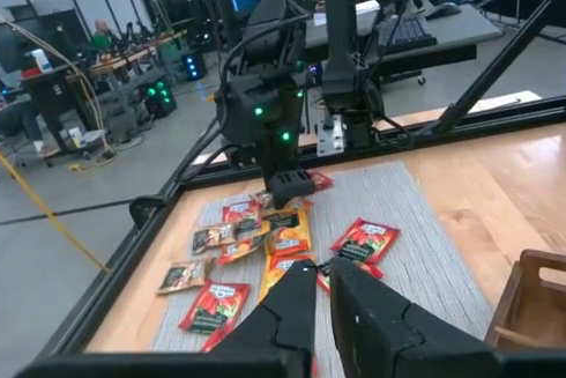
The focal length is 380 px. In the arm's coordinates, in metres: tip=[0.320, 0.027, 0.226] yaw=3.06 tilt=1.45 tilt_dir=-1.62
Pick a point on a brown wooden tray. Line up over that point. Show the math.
Brown wooden tray: at (552, 315)
Spot straight below the gripper: below the picture
Error right in the picture ≈ 0.176 m
Error up in the picture ≈ 0.153 m
Picture right, in the arm's axes = (cos(yaw), sin(yaw)) = (cos(3.06), sin(3.06)) = (-0.997, 0.082)
Picture up, in the arm's axes = (-sin(yaw), cos(yaw)) = (-0.082, -0.997)
Move = error right × picture right + error up × picture up = 0.176 × (-0.997, 0.082) + 0.153 × (-0.082, -0.997) = (-0.188, -0.138) m
Target = tip + move = (0.320, 0.027) + (-0.188, -0.138) = (0.132, -0.111) m
Length of the move = √((-0.188)² + (-0.138)²) = 0.233 m
Lined up already (within 0.02 m)? 0.233 ≥ 0.02, so no
